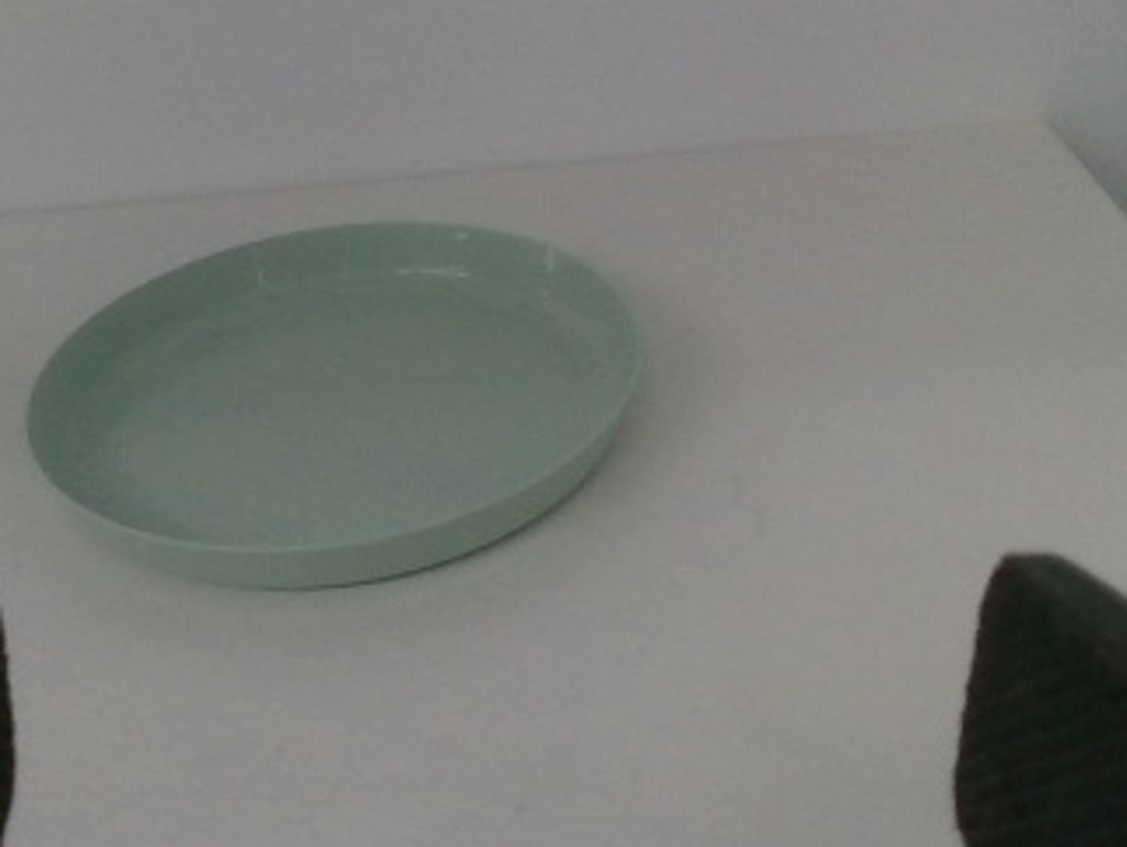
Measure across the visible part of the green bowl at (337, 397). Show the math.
Physical size ≈ 17.9 cm
Edges: (49, 478), (633, 332)
Size in the image = √((633 − 49)² + (478 − 332)²) = 602 px
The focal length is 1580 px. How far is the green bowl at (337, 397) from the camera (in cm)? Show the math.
Depth = focal length × physical size / size in the image = 1580 × 17.9 / 602 = 47.0 cm
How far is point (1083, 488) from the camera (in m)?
0.412
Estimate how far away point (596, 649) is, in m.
0.377
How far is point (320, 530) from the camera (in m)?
0.427
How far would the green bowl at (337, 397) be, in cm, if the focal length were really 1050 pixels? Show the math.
Depth = focal length × physical size / size in the image = 1050 × 17.9 / 602 = 31.2 cm
